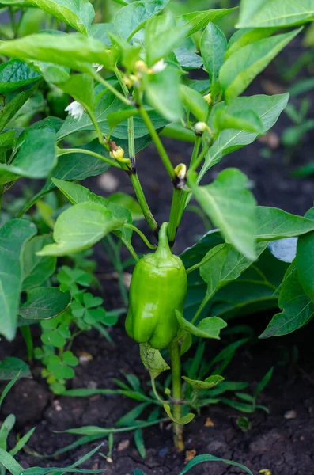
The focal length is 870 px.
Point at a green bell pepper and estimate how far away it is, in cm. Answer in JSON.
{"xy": [156, 295], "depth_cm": 76.9}
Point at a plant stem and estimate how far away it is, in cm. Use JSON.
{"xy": [132, 156], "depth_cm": 78.2}
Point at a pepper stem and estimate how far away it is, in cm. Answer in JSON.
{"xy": [176, 395], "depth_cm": 86.9}
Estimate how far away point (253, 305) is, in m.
1.004
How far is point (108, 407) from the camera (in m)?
0.973
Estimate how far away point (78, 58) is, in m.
0.679
